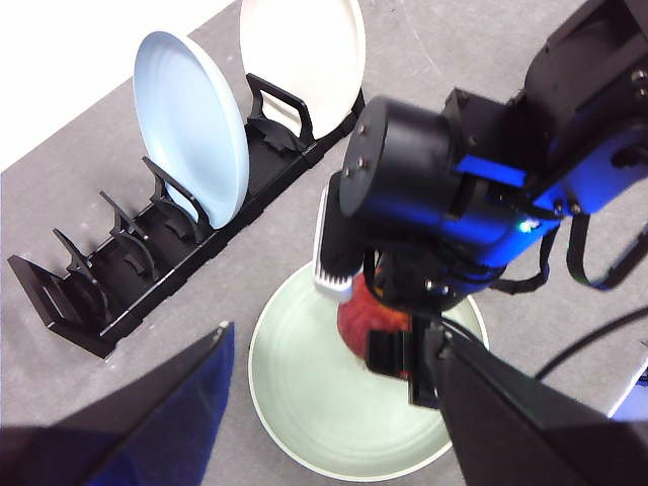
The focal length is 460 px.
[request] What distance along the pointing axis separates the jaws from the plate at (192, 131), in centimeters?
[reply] 38.9 centimeters.
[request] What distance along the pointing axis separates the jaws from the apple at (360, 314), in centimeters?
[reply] 18.8 centimeters.
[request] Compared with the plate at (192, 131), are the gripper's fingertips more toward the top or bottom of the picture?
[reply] Bottom.
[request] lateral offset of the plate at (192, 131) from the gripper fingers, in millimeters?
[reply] 148 millimeters left.
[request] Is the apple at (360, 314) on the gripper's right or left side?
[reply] Right.
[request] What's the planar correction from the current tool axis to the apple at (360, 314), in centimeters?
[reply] 2.2 centimeters right; 9.8 centimeters down.
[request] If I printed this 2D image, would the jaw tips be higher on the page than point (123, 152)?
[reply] No.
